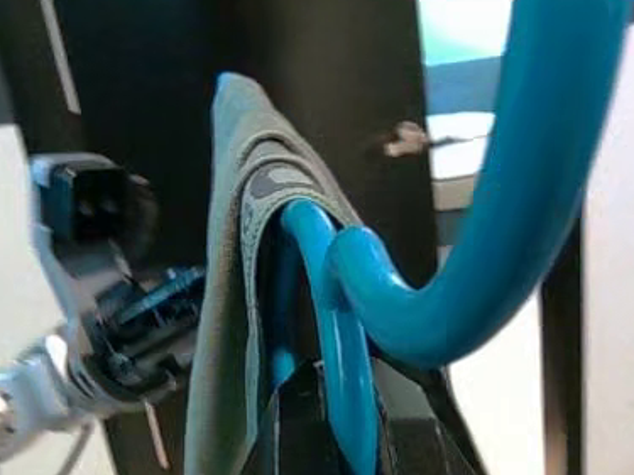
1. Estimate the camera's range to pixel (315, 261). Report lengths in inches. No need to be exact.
~3 inches
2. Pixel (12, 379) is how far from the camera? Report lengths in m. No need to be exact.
~0.37 metres
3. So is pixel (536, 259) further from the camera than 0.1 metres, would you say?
no
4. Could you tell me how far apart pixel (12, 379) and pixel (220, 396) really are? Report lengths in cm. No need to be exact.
~29 centimetres
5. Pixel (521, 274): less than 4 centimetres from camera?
no
